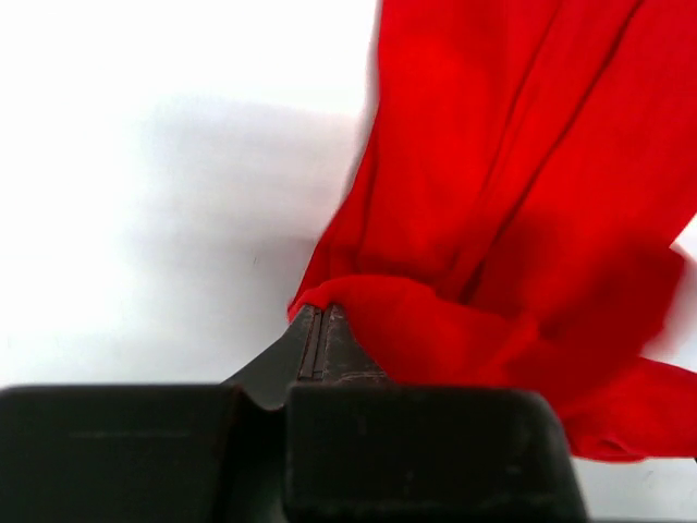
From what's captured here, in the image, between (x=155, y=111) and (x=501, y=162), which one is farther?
(x=501, y=162)

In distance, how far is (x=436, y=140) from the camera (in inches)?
7.91

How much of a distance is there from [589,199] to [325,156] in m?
0.14

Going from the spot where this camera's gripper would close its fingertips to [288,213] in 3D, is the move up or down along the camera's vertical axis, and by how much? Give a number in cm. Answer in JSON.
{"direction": "up", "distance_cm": 4.3}

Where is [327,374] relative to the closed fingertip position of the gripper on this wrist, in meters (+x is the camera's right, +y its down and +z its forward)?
(0.003, 0.005, -0.064)

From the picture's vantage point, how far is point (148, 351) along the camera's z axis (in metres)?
0.24

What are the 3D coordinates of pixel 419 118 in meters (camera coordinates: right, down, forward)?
(0.037, -0.068, 0.196)

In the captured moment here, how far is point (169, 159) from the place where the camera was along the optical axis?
199 millimetres

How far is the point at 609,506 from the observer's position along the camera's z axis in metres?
0.36

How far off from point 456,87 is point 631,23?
8.2cm

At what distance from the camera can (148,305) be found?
23.1 centimetres

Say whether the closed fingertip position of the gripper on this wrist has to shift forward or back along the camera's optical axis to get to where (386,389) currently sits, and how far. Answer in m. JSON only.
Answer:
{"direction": "back", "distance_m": 0.114}

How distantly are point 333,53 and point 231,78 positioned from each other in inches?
1.82

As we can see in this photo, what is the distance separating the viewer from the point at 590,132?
21.0cm

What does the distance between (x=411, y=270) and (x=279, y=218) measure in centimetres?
7.3

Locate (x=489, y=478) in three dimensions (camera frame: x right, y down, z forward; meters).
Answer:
(0.011, 0.015, 0.030)

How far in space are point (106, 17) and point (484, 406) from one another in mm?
207

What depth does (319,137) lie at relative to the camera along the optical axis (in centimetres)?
20.2

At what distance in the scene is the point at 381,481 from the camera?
31 millimetres

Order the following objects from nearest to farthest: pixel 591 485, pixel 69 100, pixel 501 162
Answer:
1. pixel 69 100
2. pixel 501 162
3. pixel 591 485

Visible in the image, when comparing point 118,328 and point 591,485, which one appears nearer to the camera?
point 118,328

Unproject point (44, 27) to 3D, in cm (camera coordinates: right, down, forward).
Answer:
(-12.0, -9.6, 17.1)

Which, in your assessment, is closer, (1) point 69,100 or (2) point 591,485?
(1) point 69,100

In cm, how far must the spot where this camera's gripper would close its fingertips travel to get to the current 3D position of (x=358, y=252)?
7.6

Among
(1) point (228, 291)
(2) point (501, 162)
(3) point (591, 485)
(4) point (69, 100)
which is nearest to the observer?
(4) point (69, 100)

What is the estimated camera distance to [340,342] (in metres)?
0.10

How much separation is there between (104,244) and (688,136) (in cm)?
29.9
